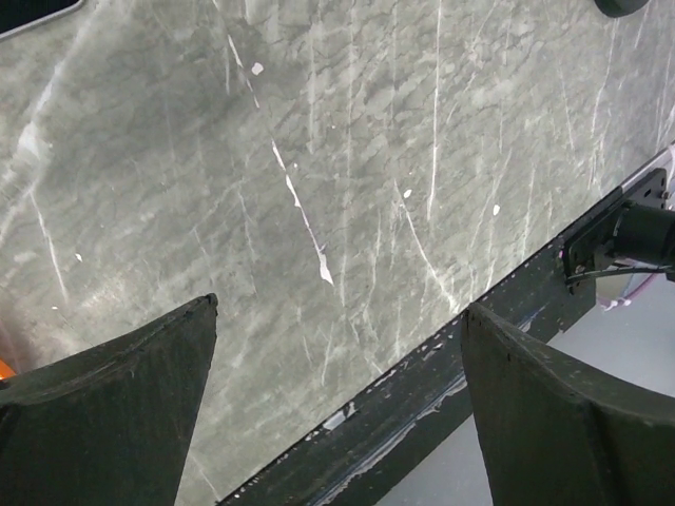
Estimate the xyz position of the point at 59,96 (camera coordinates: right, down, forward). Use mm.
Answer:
(-133, -75, 222)

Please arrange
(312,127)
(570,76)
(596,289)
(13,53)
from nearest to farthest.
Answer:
1. (13,53)
2. (312,127)
3. (570,76)
4. (596,289)

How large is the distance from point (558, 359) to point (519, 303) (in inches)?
15.48

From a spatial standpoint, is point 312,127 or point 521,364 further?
point 312,127

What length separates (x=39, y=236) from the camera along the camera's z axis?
233 mm

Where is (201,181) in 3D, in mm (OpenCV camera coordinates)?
(-78, -41, 267)

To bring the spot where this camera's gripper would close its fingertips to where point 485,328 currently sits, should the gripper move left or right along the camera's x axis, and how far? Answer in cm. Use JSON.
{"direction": "right", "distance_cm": 3.9}

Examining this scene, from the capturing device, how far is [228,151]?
0.888 ft

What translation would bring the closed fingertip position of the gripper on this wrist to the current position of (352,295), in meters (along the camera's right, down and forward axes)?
(0.011, 0.014, 0.197)

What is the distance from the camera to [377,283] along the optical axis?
0.36m

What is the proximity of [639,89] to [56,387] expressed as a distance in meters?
0.59

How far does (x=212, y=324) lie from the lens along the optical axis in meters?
0.15

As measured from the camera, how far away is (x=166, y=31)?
0.781 ft

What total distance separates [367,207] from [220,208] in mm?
107

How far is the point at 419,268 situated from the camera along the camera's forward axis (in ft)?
1.23

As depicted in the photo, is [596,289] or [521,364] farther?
[596,289]

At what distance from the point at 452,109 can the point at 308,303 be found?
7.32 inches

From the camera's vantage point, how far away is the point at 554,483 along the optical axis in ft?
0.26

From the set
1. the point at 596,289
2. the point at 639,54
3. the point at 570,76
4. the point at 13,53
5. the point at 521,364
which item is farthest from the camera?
the point at 596,289

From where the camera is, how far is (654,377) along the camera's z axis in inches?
28.09

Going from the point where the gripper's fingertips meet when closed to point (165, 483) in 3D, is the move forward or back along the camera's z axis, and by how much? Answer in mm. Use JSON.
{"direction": "back", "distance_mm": 37}

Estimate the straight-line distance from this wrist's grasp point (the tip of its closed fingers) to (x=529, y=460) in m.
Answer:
0.07

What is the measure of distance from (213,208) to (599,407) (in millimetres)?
243

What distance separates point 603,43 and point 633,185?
0.18 m

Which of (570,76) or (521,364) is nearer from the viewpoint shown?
(521,364)

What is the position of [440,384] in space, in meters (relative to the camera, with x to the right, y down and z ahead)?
(0.097, 0.124, 0.425)

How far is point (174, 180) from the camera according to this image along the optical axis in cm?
25.9
